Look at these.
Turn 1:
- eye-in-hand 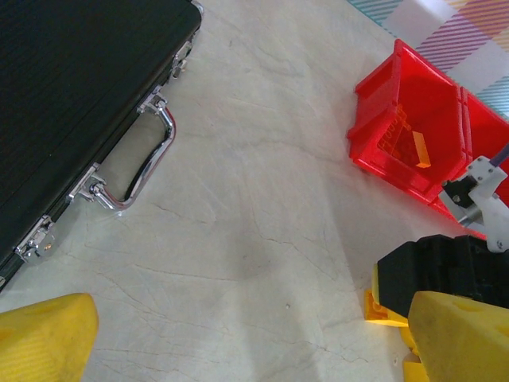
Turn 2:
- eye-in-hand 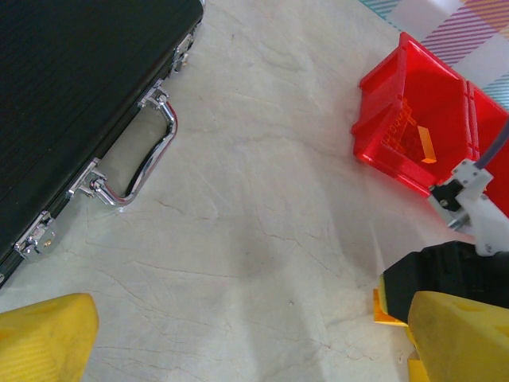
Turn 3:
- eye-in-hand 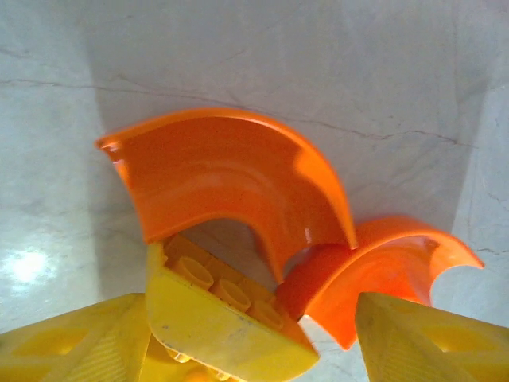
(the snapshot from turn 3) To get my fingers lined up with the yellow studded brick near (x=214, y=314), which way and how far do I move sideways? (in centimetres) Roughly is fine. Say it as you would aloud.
left: one centimetre
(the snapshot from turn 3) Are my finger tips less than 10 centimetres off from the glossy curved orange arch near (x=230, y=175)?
yes
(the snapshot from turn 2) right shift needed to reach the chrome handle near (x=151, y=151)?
no
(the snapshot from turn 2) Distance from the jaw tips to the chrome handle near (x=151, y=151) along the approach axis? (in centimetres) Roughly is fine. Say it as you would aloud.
nineteen centimetres
